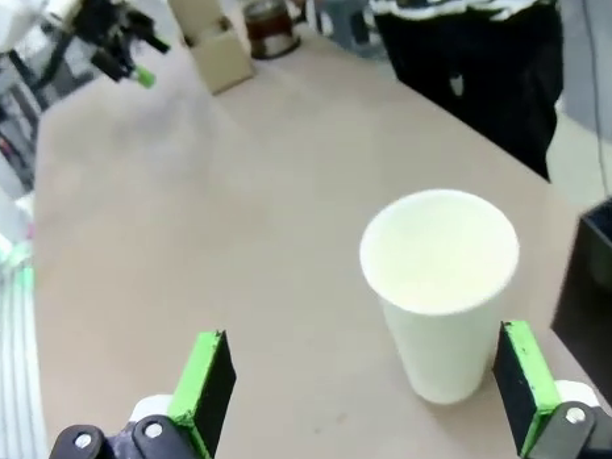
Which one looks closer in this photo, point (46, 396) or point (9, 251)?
point (46, 396)

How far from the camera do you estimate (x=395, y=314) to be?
25.8 centimetres

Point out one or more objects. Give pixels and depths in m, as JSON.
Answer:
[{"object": "dark brown drink", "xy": [267, 33], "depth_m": 0.817}, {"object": "cup", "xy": [441, 286], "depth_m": 0.300}]

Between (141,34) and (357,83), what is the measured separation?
0.358m

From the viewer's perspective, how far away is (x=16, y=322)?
757 mm

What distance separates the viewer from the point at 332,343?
1.395 feet

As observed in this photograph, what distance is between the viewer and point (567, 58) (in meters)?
2.162

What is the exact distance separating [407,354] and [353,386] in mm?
106

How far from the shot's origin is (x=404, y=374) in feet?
1.265

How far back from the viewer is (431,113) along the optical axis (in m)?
0.611

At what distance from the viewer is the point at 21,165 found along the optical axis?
7.368 ft

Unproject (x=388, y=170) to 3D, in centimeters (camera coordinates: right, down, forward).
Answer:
(9.8, -7.0, 55.9)

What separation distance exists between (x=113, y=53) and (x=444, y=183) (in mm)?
512

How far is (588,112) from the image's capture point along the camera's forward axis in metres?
1.848

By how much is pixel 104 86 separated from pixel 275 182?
62.8 cm

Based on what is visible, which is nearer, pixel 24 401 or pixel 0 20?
pixel 0 20

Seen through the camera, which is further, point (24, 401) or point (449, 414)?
point (24, 401)

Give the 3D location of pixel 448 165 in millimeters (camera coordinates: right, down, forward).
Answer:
(165, -75, 539)
